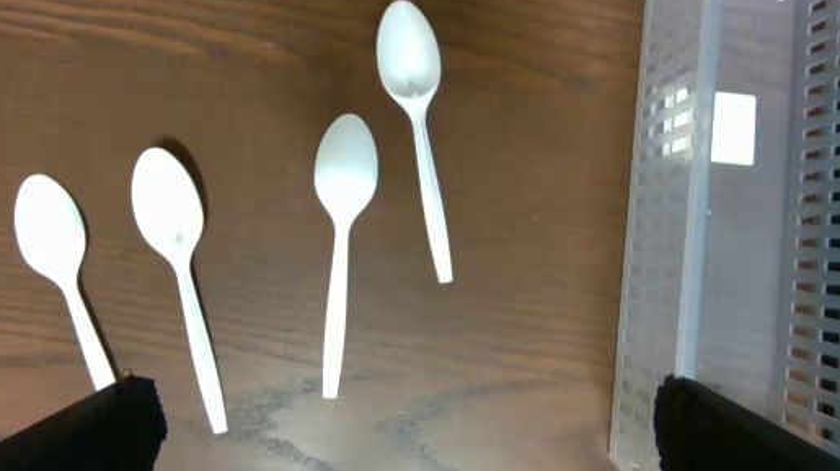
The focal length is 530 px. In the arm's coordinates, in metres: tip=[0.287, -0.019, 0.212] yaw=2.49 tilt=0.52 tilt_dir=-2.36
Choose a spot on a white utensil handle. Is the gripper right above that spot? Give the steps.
White utensil handle: at (207, 375)
Going straight down, the gripper lands at: (369, 298)
Error right in the image ≈ -0.094 m
Error up in the image ≈ -0.045 m
Image right, in the arm's axes = (cos(yaw), sin(yaw)) = (cos(2.49), sin(2.49)) = (-0.795, 0.606)
Image up, in the arm's axes = (-sin(yaw), cos(yaw)) = (-0.606, -0.795)
Move = error right · image right + error up · image up = -0.094 · (-0.795, 0.606) + (-0.045) · (-0.606, -0.795) = (0.102, -0.021) m
Goal = tip + move = (0.287, -0.019) + (0.102, -0.021) = (0.389, -0.040) m
Length of the move = √(0.102² + (-0.021)²) = 0.104 m
Lined up (within 0.02 m)? 0.104 ≥ 0.02, so no
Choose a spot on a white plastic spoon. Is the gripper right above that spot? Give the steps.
White plastic spoon: at (344, 163)
Going straight down, the gripper lands at: (369, 298)
Error right in the image ≈ -0.015 m
Error up in the image ≈ 0.080 m
Image right, in the arm's axes = (cos(yaw), sin(yaw)) = (cos(2.49), sin(2.49)) = (-0.795, 0.606)
Image up, in the arm's axes = (-sin(yaw), cos(yaw)) = (-0.606, -0.795)
Move = error right · image right + error up · image up = -0.015 · (-0.795, 0.606) + 0.080 · (-0.606, -0.795) = (-0.037, -0.073) m
Goal = tip + move = (0.287, -0.019) + (-0.037, -0.073) = (0.250, -0.092) m
Length of the move = √((-0.037)² + (-0.073)²) = 0.082 m
Lined up (within 0.02 m)? 0.082 ≥ 0.02, so no
